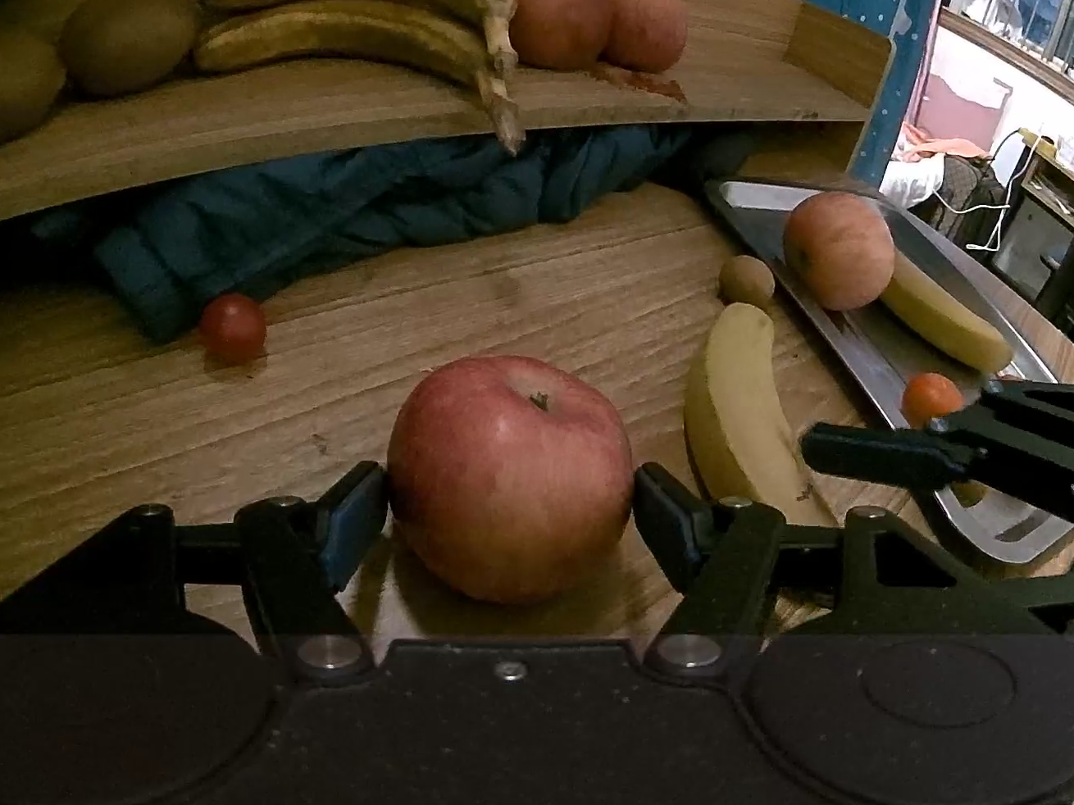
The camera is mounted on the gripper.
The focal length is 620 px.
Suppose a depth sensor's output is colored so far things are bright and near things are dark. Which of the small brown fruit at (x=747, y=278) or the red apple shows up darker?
the red apple

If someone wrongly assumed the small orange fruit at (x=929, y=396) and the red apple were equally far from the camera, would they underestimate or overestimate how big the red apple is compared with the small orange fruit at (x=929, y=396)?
overestimate

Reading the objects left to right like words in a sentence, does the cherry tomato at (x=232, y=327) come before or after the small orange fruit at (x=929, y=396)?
before

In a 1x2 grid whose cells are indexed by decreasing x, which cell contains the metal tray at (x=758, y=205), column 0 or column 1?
column 0

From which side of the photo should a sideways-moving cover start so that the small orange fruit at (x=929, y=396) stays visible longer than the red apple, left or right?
left

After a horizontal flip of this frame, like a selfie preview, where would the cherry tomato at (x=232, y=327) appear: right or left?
right

